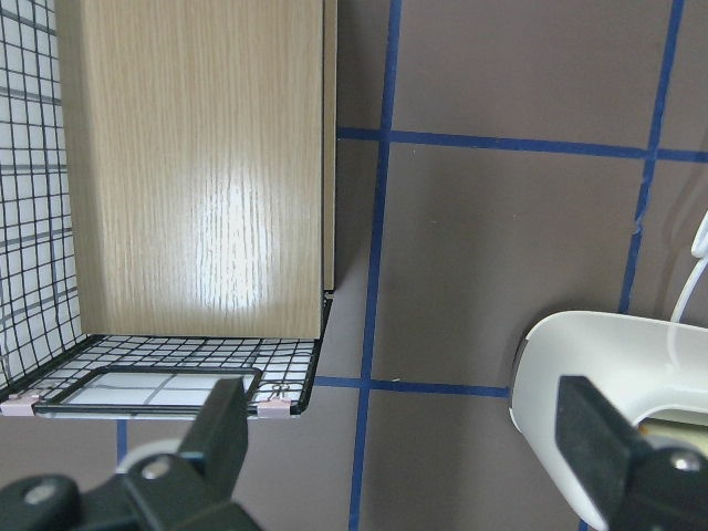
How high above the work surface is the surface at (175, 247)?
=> 7.0 cm
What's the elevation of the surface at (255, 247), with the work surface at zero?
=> 6.9 cm
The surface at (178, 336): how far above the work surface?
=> 6.7 cm
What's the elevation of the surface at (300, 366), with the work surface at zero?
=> 10.9 cm
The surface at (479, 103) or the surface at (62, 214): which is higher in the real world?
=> the surface at (62, 214)
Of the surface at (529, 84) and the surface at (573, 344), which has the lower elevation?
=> the surface at (529, 84)
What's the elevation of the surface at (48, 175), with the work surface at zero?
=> 3.5 cm
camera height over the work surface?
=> 47.6 cm
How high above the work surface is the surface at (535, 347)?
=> 2.3 cm
